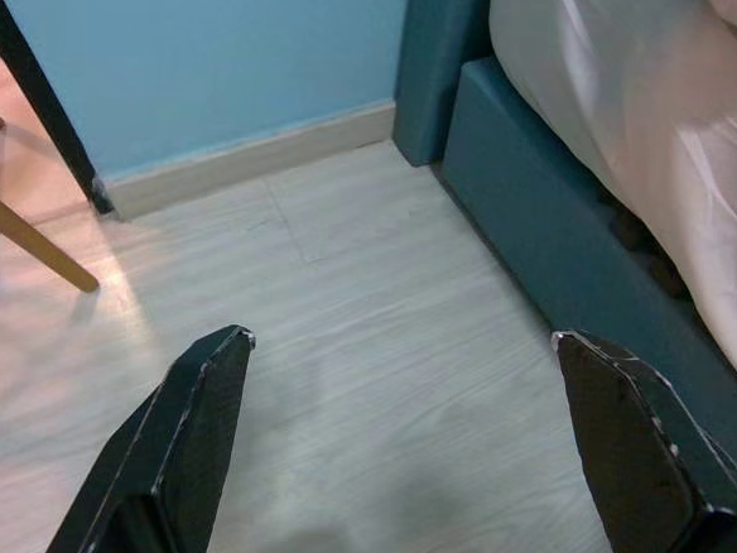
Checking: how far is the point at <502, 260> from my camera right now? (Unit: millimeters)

742 mm

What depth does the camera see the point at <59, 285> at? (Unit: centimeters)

65.7 cm

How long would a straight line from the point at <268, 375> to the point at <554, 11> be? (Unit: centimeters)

48.0 cm

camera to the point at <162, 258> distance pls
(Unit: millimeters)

694 mm

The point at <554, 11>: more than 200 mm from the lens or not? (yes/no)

Yes

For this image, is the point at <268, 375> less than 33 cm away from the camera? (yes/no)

No

